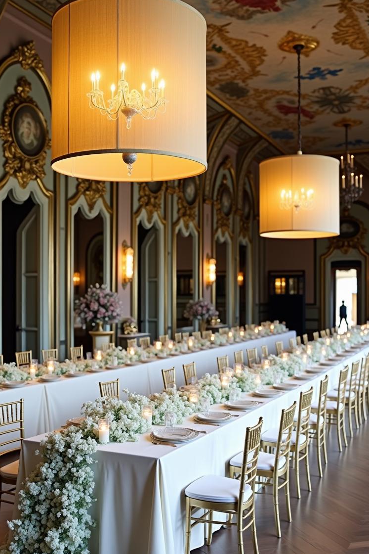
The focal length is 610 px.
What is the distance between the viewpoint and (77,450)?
4127 millimetres

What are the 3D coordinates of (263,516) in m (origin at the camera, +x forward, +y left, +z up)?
(5.39, -0.69, -2.10)

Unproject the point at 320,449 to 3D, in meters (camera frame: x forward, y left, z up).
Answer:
(7.70, -1.71, -2.16)

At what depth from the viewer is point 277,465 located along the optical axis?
504cm

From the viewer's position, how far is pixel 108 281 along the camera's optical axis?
42.9ft

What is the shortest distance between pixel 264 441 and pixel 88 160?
2962mm

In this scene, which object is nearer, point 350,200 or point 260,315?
point 350,200

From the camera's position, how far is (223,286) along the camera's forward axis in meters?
22.5

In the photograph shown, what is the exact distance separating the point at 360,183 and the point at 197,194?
4.56 metres

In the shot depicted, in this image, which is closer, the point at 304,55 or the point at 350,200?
the point at 304,55

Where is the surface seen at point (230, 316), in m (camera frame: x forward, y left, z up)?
(19.46, -1.47, -1.26)

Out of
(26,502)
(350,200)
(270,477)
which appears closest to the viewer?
(26,502)

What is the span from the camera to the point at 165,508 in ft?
13.4

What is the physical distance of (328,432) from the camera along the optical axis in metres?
8.32

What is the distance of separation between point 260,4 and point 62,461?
8172 mm

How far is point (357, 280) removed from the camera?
22877 mm

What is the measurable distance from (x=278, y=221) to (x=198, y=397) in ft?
12.5

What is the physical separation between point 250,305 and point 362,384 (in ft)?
39.6

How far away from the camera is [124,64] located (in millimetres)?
3976

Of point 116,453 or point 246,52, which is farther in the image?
point 246,52

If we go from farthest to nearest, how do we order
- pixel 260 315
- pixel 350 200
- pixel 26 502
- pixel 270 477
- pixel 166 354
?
pixel 260 315
pixel 350 200
pixel 166 354
pixel 270 477
pixel 26 502

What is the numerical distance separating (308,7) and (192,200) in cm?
777

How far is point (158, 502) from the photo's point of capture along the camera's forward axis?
4.02 metres
